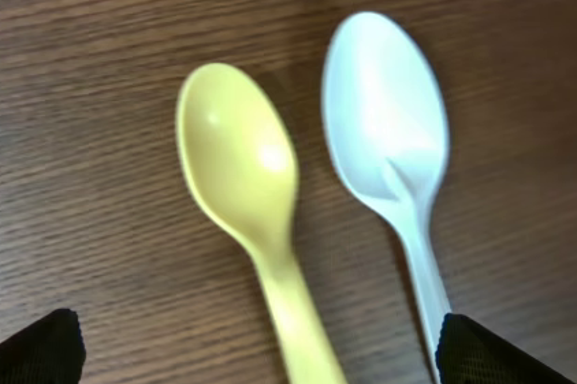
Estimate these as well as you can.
In the image from the wrist camera, what shift lines the gripper up on the yellow spoon?
Options: 0.9 cm left, then 2.5 cm up | 0.9 cm left, then 2.5 cm down
Answer:
0.9 cm left, then 2.5 cm up
